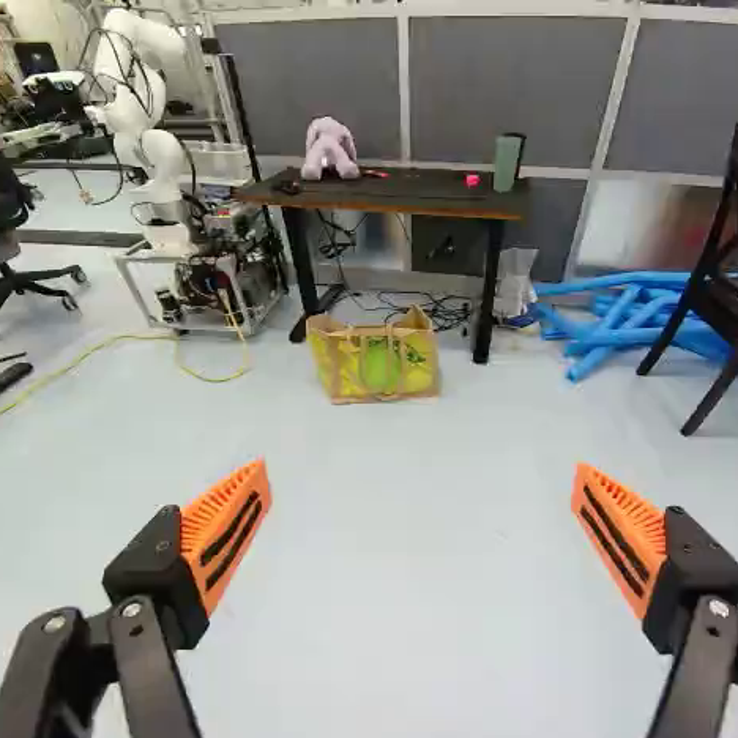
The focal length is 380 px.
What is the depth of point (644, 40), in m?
1.408
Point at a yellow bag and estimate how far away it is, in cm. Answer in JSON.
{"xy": [331, 365], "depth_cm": 146.6}
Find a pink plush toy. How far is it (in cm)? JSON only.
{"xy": [328, 145], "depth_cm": 155.4}
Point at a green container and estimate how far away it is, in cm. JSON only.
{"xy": [506, 166], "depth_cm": 140.0}
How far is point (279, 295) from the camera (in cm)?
209.3
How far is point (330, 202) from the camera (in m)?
1.368
